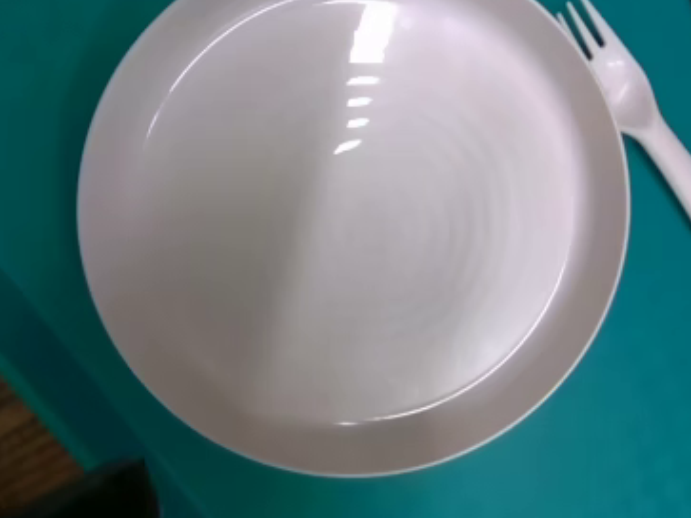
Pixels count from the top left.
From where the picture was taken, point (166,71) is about 0.203 m away.
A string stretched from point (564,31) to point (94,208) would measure 0.161 m.
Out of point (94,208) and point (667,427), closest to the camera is point (94,208).
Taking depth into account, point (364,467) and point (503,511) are 0.080 m apart.
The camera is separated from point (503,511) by 0.269 m.
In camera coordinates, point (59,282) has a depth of 0.233 m.
